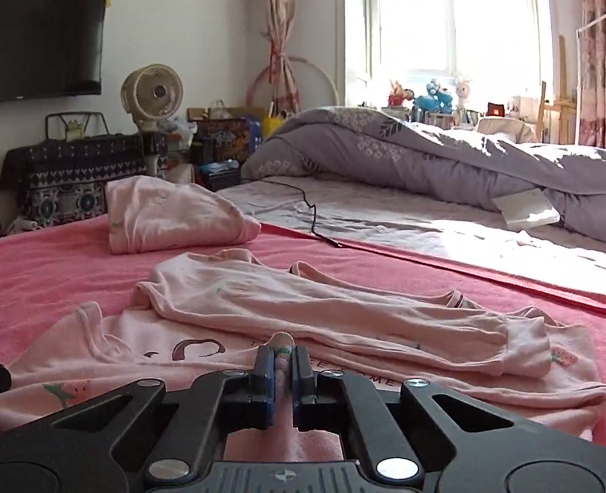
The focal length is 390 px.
The distance of the surface at (148, 5) from the wall TV seen at (16, 44) is about 0.89 meters.
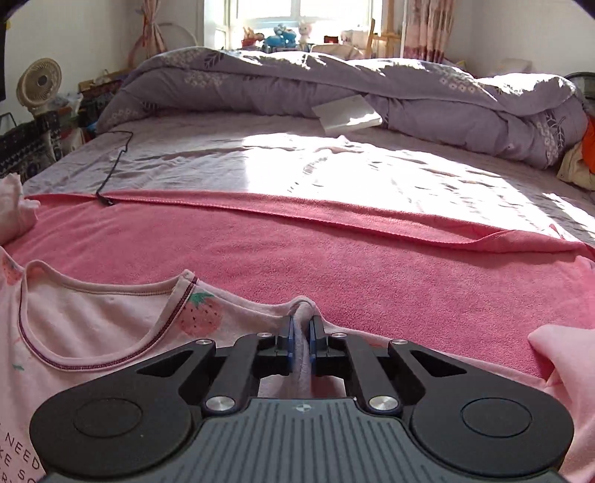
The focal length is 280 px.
The distance of the rolled purple duvet seen at (372, 86) from the white book seen at (347, 115) is about 0.17 meters.
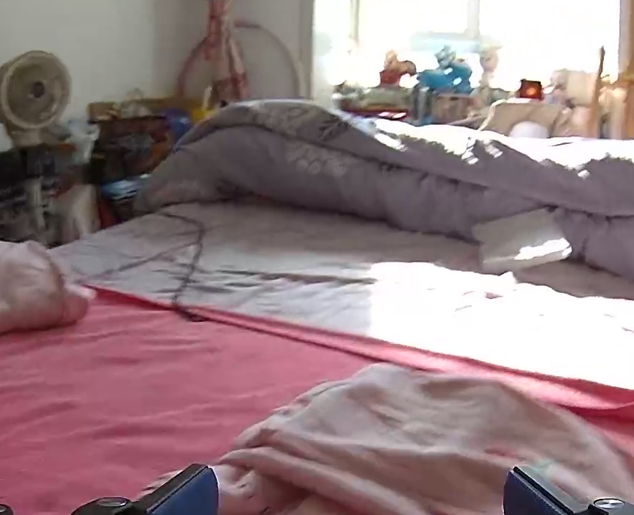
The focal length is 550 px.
The distance of the surface at (379, 15) from the surface at (561, 156) is about 2.48 meters.
